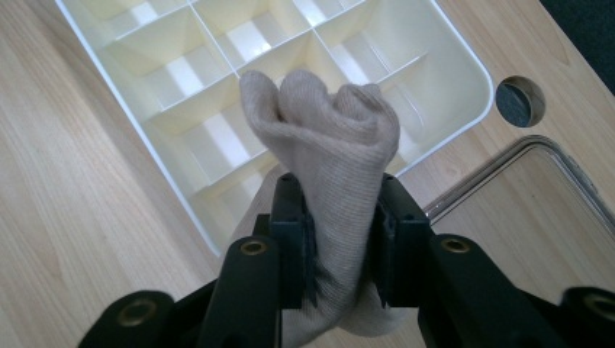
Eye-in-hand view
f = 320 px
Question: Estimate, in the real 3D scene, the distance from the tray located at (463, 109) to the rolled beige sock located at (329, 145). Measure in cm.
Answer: about 18.2 cm

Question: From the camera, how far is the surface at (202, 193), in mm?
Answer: about 203 mm

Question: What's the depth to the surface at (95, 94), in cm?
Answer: about 24.5 cm

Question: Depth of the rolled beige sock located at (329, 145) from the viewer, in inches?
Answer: about 3.0 in

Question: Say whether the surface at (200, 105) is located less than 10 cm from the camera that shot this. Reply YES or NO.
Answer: NO

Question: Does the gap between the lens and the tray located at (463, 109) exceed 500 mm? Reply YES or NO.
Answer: NO

